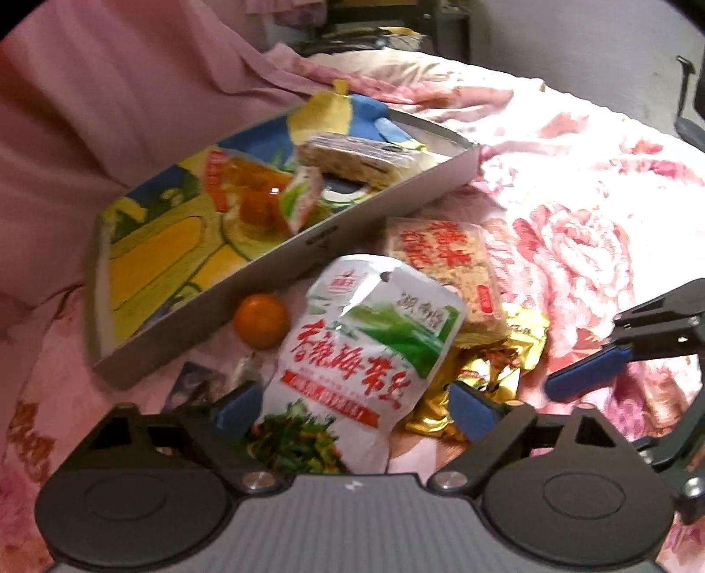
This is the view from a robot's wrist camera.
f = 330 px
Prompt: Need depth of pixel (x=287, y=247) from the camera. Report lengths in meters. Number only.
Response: 0.198

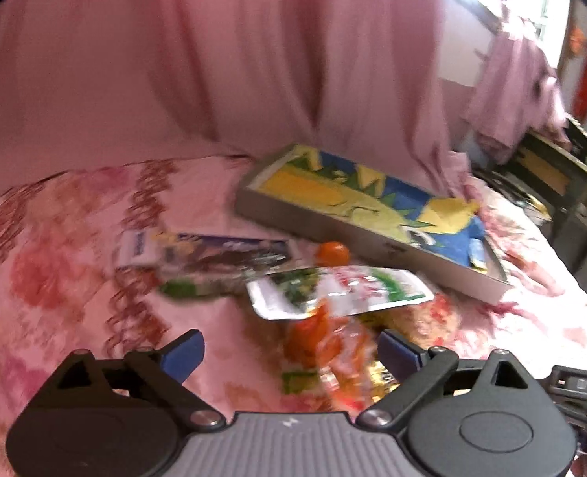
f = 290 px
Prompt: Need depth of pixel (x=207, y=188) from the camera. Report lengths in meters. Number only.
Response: 0.347

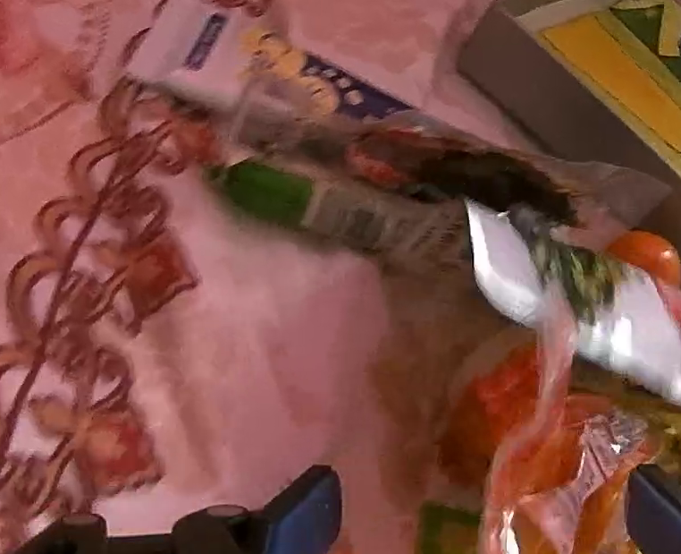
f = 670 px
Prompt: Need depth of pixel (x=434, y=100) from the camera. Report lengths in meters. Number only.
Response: 0.262

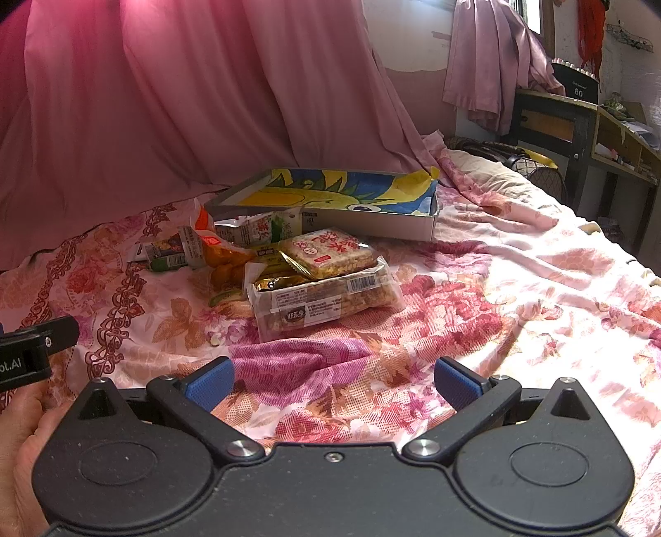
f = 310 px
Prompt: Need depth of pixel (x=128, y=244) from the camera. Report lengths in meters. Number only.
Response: 0.417

